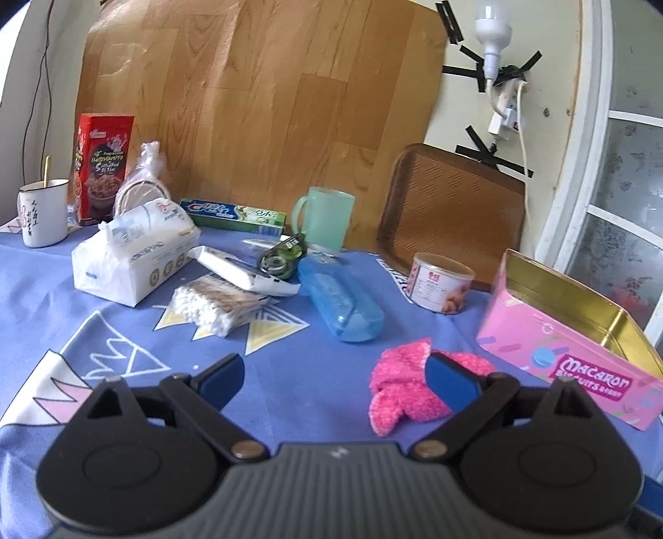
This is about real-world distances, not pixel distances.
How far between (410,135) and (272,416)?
0.567 m

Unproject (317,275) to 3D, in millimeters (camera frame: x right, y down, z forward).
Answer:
(-25, -10, 336)

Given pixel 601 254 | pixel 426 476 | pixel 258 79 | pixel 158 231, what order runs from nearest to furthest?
pixel 426 476
pixel 158 231
pixel 258 79
pixel 601 254

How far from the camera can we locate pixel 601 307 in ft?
1.496

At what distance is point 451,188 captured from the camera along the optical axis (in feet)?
1.929

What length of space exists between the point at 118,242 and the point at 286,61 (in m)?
0.455

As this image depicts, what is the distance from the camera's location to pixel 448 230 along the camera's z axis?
2.031 ft

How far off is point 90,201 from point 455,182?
0.695 meters

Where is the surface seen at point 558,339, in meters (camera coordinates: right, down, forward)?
(0.234, 0.059, 0.268)

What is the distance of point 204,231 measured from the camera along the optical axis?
483mm

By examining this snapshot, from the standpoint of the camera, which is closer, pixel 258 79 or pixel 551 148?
pixel 258 79

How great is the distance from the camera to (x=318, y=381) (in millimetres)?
229

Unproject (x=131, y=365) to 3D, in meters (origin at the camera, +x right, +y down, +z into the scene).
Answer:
(-0.154, 0.060, 0.185)

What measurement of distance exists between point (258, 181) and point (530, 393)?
58.2cm

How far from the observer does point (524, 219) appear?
0.657 meters

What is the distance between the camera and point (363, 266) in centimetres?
47.6

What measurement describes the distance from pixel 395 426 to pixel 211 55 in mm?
648

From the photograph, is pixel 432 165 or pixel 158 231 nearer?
pixel 158 231

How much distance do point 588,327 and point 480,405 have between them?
618 mm

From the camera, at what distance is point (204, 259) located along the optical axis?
301mm

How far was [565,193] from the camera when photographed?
624 millimetres

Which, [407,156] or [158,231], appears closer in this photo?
[158,231]

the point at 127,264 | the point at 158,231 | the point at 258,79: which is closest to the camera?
the point at 127,264
